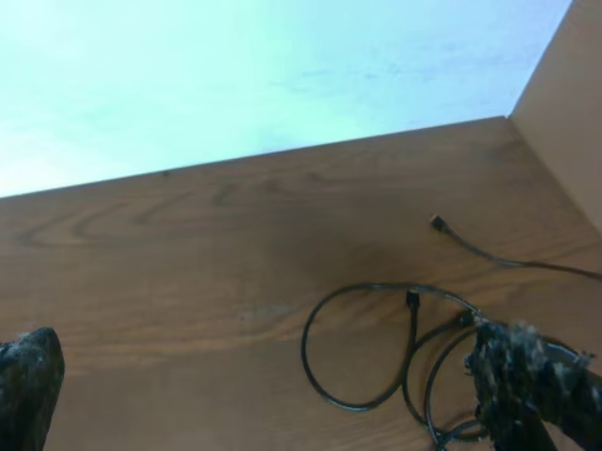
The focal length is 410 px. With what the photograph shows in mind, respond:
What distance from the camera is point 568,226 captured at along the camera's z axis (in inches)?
25.84

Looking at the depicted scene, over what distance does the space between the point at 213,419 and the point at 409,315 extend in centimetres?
28.9

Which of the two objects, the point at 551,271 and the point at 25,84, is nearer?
the point at 25,84

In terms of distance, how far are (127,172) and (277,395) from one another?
466mm

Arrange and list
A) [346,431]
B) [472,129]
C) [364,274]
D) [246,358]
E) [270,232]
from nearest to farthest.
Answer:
[346,431] < [246,358] < [364,274] < [270,232] < [472,129]

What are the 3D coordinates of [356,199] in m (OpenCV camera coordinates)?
(0.090, -0.043, 0.688)

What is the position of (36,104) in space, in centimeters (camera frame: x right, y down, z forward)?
(-39.4, -18.1, 56.5)

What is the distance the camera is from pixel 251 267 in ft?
2.008

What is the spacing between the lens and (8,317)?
0.559 meters

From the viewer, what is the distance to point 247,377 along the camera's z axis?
516mm

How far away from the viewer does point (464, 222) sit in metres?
0.659

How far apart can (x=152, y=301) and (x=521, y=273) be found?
0.530m

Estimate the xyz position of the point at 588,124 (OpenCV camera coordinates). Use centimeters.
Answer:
(42.3, -15.0, 64.5)

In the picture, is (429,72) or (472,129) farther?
(472,129)

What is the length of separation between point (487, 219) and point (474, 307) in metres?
0.159

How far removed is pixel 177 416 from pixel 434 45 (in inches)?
25.45

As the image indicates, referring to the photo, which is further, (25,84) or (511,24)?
(511,24)

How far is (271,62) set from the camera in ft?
1.985

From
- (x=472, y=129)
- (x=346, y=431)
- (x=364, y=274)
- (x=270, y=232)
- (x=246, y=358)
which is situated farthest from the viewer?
(x=472, y=129)

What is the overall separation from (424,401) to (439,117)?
1.652 feet

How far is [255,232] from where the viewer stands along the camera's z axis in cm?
65.2

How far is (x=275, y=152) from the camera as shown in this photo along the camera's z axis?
752 mm

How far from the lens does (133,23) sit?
1.678 feet
